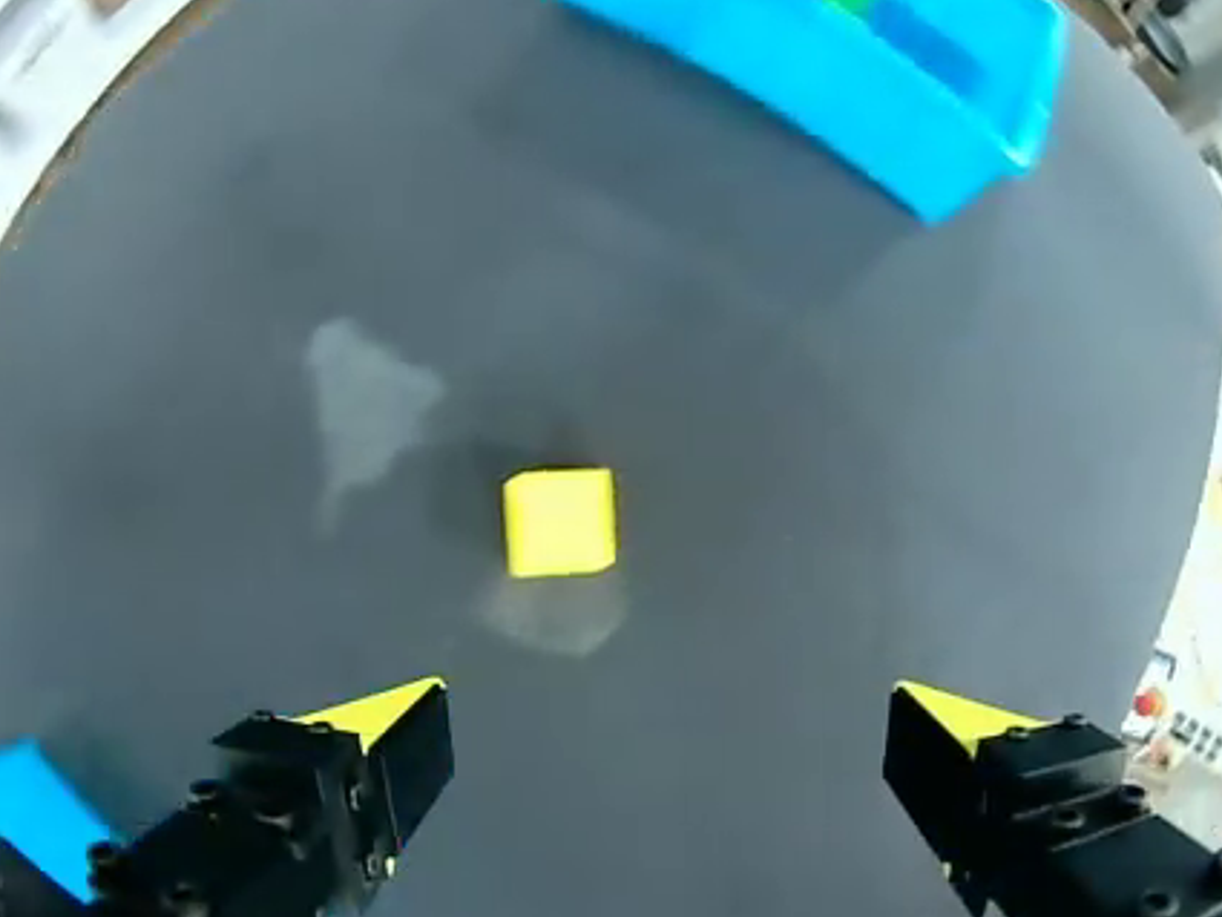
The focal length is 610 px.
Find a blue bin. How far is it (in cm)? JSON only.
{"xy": [930, 90], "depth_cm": 18.2}
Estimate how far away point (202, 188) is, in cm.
18.7
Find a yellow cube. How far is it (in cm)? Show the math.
Position in the image: (559, 513)
Edge pixels: (504, 523), (613, 523)
Span in the image = 613 - 504 = 109 px
Actual span ≈ 3.4 cm
Depth = focal length * actual span / span in the image = 610 * 3.4 / 109 = 19.0 cm
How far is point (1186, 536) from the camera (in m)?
0.30
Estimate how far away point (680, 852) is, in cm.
21.2
